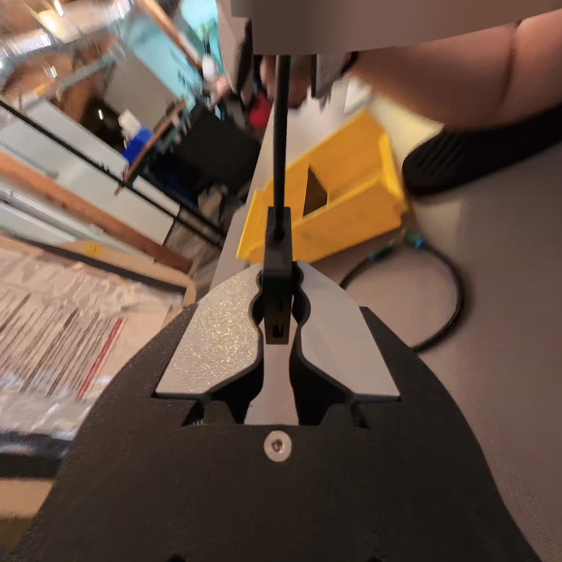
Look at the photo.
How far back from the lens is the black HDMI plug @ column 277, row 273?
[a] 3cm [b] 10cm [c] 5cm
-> [b]
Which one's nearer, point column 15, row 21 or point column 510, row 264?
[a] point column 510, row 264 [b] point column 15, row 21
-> [a]
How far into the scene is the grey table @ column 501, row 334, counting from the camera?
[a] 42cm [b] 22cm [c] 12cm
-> [b]
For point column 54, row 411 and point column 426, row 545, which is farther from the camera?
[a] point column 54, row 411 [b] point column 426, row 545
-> [a]
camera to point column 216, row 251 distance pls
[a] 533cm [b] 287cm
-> [b]
